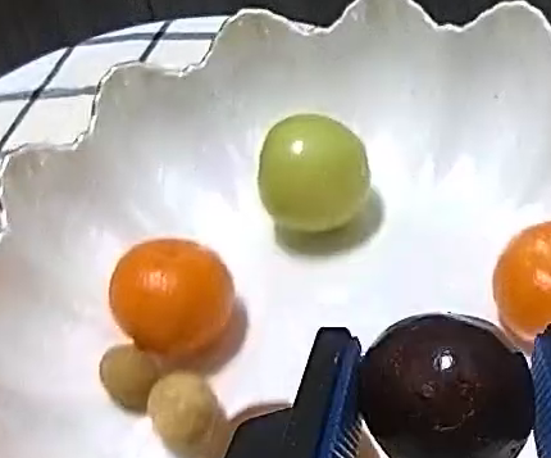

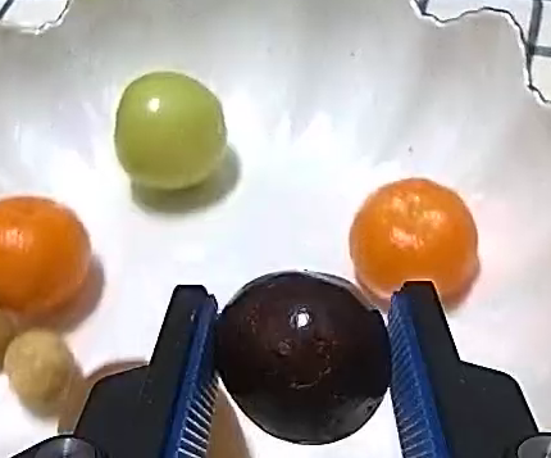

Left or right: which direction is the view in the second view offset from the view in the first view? Right.
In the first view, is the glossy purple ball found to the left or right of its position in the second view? Right.
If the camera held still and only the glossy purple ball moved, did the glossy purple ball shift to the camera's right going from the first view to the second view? No.
